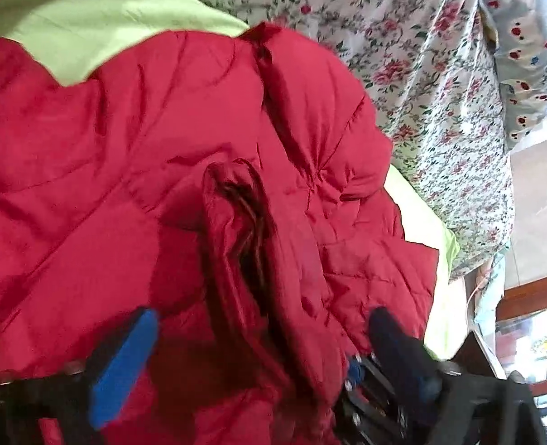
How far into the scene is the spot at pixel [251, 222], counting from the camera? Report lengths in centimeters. approx. 12.7 cm
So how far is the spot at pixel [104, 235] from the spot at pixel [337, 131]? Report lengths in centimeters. approx. 21.6 cm
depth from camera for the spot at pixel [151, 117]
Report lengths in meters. approx. 0.127 m
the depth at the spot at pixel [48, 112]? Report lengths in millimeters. approx. 97 mm
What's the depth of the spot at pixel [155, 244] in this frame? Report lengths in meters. approx. 0.132 m
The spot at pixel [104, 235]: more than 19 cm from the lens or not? no
